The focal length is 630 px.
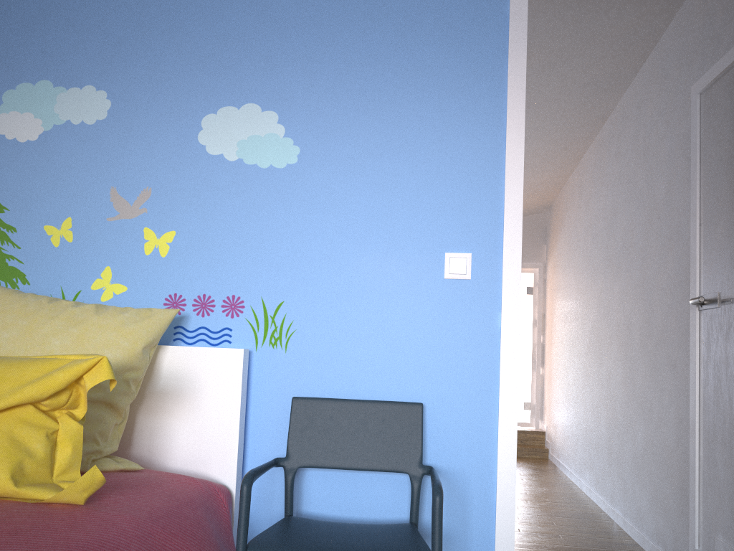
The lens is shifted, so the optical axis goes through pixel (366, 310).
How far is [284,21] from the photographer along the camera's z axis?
81.4 inches

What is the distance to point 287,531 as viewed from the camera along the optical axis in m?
1.64

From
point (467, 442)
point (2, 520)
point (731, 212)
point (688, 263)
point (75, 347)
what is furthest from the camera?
point (688, 263)

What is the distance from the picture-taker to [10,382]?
1392 mm

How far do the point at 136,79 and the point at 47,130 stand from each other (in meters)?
0.35

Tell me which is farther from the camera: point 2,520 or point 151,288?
point 151,288

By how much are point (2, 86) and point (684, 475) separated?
3.48 m

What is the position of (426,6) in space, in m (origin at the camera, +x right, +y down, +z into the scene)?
(0.19, -0.96, 2.01)

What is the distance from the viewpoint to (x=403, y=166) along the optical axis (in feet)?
6.49

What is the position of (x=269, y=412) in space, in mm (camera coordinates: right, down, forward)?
(-302, 315, 1970)

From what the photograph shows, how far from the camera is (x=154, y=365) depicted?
194 centimetres

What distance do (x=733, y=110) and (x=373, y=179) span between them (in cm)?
155

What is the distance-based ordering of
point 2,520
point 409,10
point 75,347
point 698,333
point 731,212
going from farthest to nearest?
point 698,333
point 731,212
point 409,10
point 75,347
point 2,520

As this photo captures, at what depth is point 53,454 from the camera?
4.64 ft

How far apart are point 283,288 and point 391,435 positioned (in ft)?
1.86

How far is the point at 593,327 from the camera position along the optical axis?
17.9 ft

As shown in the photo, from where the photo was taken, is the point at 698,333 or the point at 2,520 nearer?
the point at 2,520

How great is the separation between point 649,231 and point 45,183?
341 centimetres

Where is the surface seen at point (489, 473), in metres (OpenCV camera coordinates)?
(0.36, 0.48, 1.87)

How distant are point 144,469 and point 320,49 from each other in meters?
1.39

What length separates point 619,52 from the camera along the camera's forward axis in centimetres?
397

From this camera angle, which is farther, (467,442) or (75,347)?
(467,442)

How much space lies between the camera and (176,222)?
206cm
